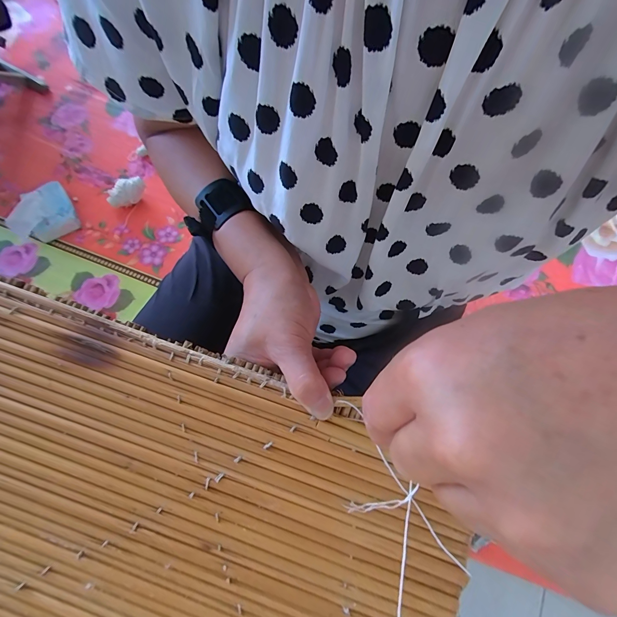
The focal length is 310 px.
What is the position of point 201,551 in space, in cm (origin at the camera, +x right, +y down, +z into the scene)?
(-6.1, 13.9, 17.9)

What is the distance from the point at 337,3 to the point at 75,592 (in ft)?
1.067

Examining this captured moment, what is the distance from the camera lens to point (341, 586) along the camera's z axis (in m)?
0.179

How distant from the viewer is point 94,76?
242mm

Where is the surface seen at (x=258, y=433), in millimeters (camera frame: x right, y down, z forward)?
(-31, 78, 194)

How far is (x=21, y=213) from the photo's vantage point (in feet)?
2.634

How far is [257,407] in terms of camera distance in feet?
0.651

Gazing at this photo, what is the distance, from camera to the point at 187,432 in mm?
192

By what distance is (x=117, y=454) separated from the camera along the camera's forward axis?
187 mm

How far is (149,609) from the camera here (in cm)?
17.1

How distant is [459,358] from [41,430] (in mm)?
235

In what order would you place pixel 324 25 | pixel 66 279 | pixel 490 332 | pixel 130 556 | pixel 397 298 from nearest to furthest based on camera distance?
pixel 490 332 < pixel 324 25 < pixel 130 556 < pixel 397 298 < pixel 66 279

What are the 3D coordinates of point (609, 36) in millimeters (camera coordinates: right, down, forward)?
(126, -114, 130)

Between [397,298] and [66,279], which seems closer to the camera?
[397,298]

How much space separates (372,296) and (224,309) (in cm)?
14.8

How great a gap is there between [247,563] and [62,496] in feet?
0.376

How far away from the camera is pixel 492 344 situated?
0.093m

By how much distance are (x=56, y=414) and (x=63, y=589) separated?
0.094 meters

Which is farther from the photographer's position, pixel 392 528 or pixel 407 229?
pixel 407 229

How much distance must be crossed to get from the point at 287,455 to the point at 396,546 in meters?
0.081

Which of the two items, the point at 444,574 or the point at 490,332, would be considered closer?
the point at 490,332

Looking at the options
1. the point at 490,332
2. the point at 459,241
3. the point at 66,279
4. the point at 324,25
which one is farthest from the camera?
the point at 66,279

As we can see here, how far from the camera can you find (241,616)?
173 millimetres
